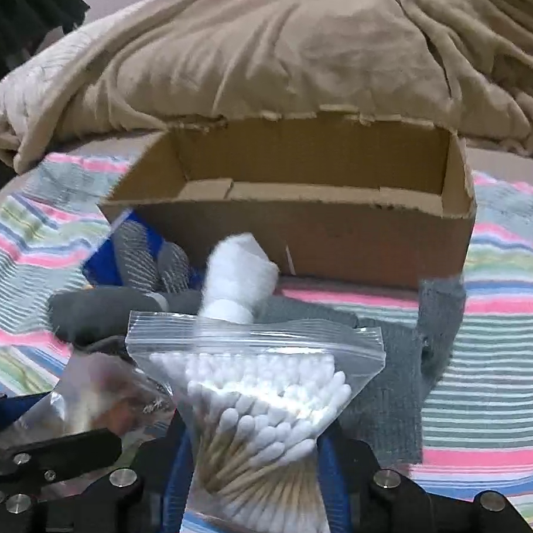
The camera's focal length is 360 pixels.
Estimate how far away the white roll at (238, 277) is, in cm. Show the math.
Actual size ≈ 4.4 cm
Edges: (206, 272), (277, 283)
Size in the image = √((277 − 206)² + (283 − 272)²) = 72 px
Distance from the camera = focal length × actual size / size in the image = 360 × 4.4 / 72 = 22.0 cm
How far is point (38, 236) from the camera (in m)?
0.392
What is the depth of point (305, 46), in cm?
37.5
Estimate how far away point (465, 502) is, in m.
0.068
